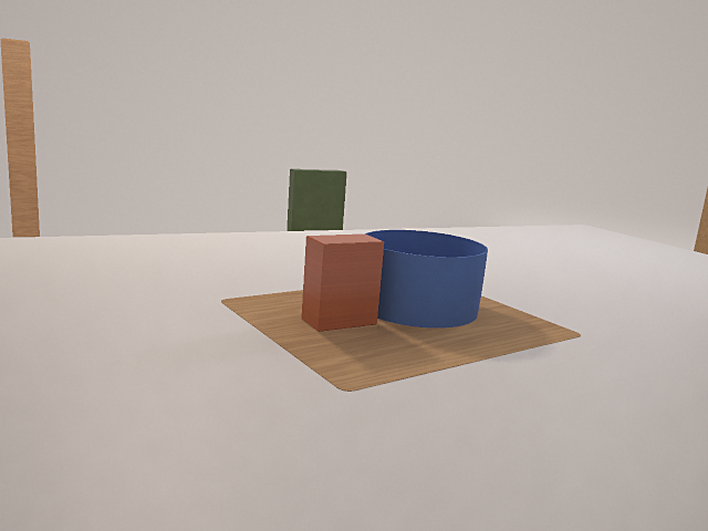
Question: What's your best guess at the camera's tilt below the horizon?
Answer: around 14 degrees

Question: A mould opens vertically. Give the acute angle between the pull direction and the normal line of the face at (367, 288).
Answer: around 90 degrees

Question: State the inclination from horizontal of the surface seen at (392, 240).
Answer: around 90 degrees

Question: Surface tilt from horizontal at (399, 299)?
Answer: around 88 degrees

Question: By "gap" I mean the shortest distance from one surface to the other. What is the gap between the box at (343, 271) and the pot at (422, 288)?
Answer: around 0.7 cm

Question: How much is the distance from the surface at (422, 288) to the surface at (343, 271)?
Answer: around 7.6 cm

